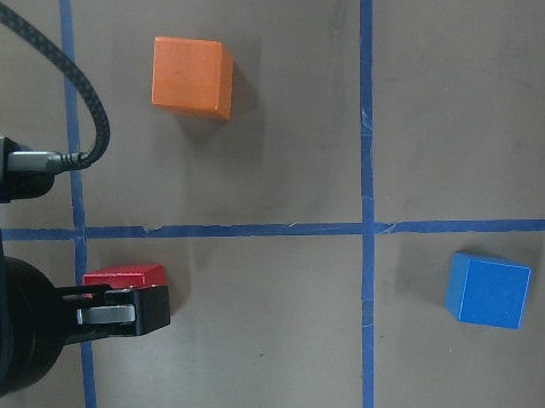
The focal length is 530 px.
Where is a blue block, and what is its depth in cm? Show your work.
Position in the image: (487, 286)
Edge pixels: (448, 284), (524, 297)
Apparent span = √((524 − 448)² + (297 − 284)²) = 77 px
True span ≈ 6.1 cm
Distance from the camera = focal length × true span / apparent span = 530 × 6.1 / 77 = 42.0 cm
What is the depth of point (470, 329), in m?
0.457
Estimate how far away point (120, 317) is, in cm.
31.4
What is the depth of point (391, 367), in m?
0.463
